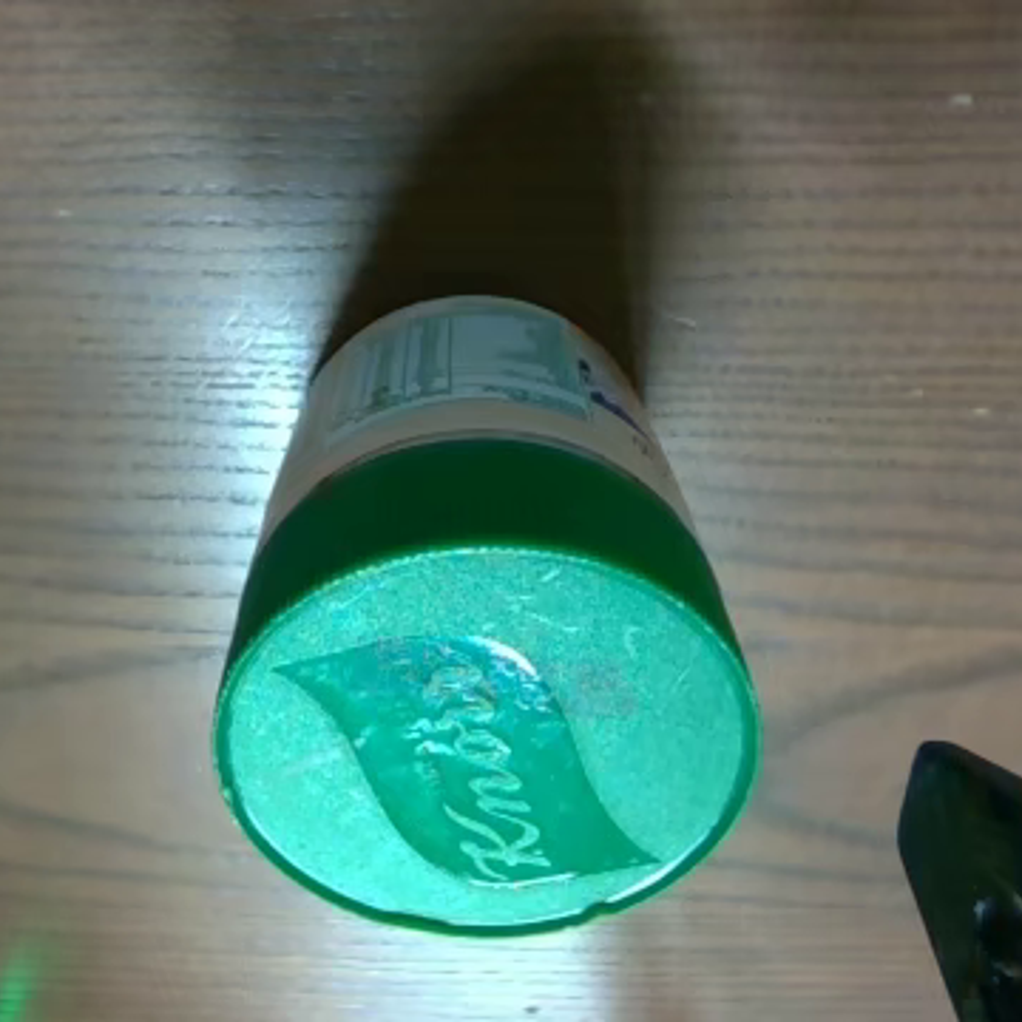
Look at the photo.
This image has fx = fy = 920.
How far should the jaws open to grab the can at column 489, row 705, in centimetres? Close to 6 centimetres.
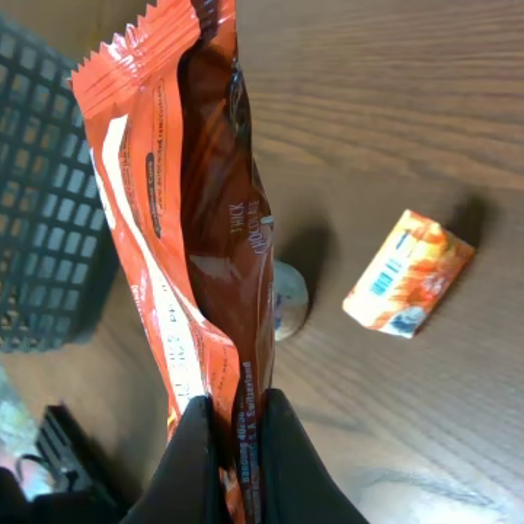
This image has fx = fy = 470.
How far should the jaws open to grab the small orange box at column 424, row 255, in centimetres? Close to 5 centimetres.
